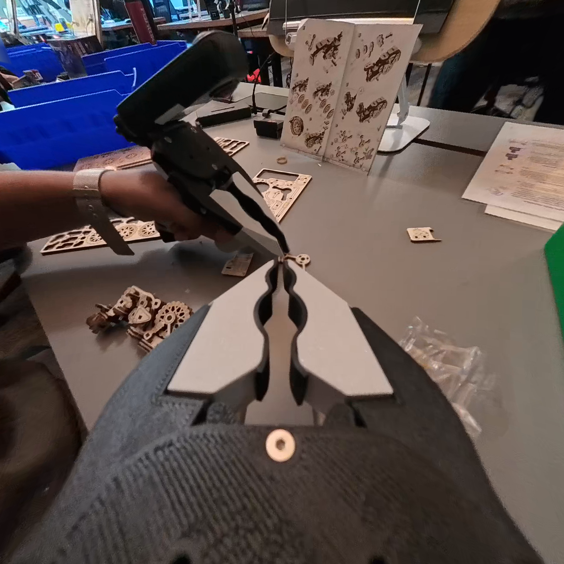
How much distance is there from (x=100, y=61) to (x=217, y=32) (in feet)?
3.407

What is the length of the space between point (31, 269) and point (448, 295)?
1.585 ft

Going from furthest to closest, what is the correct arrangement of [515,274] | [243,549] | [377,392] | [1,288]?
[1,288], [515,274], [377,392], [243,549]

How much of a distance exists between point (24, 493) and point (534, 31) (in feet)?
6.257

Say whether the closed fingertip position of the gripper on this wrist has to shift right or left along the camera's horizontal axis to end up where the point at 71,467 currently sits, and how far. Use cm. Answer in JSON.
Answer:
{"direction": "left", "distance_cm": 14.8}

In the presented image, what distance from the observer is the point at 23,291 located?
125.7cm

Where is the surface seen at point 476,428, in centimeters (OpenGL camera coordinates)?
(12.7, -9.5, -15.4)

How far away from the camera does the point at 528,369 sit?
0.176 meters

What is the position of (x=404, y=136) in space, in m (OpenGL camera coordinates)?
(0.223, 0.265, -0.431)

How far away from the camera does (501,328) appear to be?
0.198m

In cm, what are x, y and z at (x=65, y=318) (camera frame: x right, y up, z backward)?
(-22.5, -3.8, -24.7)

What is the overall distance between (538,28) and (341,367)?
5.741 ft

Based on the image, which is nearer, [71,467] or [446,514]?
[446,514]

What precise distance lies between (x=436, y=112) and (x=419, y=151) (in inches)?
7.35

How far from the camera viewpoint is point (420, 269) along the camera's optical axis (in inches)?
9.62

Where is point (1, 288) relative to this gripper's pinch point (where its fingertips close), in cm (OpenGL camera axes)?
(-137.1, -4.4, -100.5)

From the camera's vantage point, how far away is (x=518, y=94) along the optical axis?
2266 mm

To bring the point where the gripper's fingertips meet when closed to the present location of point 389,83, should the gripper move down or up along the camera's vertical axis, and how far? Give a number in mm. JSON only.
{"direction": "up", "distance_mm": 245}

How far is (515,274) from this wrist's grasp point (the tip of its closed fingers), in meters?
0.239

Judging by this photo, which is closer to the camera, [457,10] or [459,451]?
[459,451]

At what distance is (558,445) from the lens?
0.148 meters

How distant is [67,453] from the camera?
0.171m

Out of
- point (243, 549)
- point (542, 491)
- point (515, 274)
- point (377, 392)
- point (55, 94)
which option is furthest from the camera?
point (55, 94)

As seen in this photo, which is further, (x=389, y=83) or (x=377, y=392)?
(x=389, y=83)

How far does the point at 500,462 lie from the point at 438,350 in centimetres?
7.1

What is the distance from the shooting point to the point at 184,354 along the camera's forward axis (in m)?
0.075

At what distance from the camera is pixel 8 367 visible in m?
0.212
